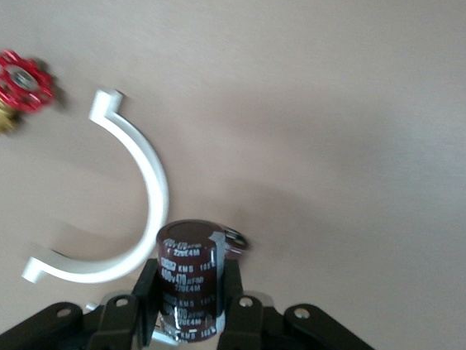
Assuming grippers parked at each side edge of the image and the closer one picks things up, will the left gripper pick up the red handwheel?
Yes
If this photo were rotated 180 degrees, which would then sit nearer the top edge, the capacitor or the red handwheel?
The capacitor
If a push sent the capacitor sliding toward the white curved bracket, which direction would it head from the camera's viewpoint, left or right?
Left
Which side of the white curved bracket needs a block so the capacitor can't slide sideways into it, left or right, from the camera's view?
Right
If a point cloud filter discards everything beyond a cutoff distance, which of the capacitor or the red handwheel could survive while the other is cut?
The capacitor
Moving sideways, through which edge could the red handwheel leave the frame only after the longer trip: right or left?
Right
